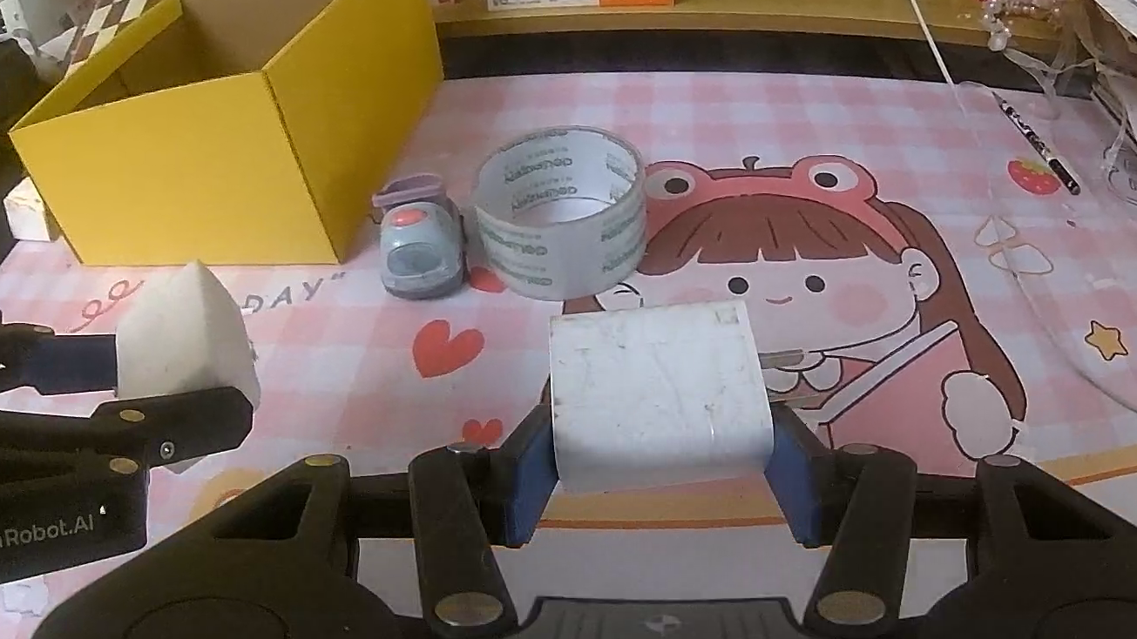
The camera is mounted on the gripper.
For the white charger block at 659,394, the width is 1.8 in.
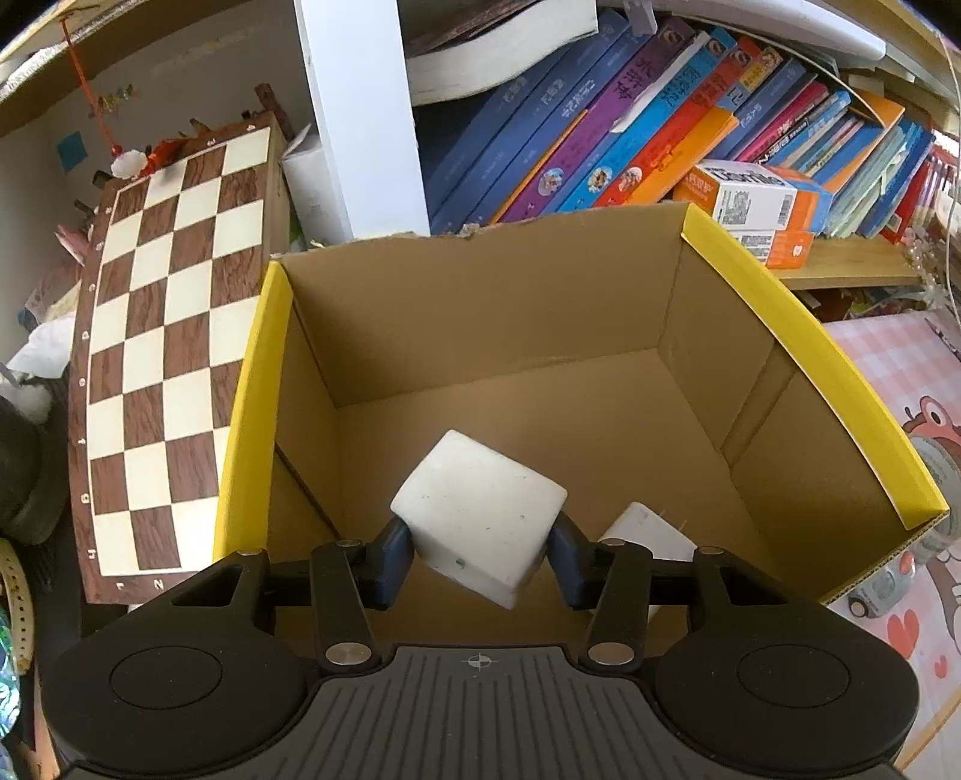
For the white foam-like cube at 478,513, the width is 1.9 in.
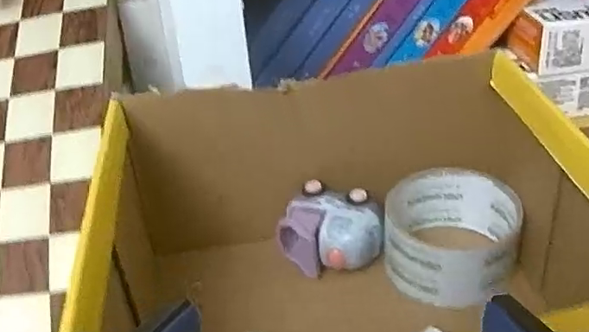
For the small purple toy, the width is 2.5 in.
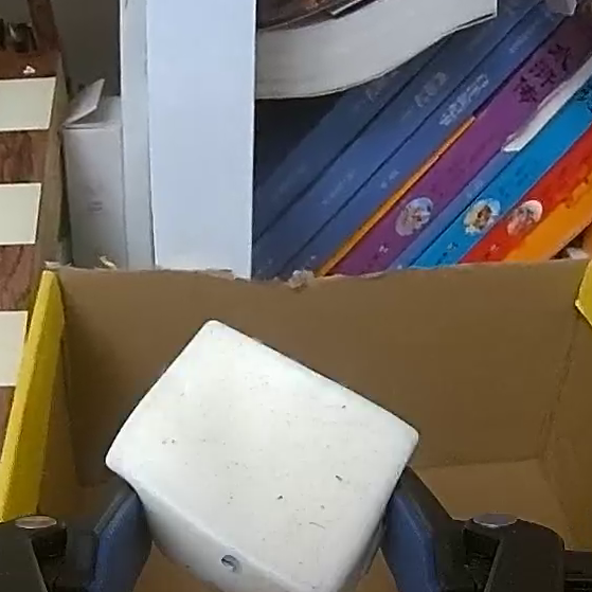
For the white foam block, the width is 2.0 in.
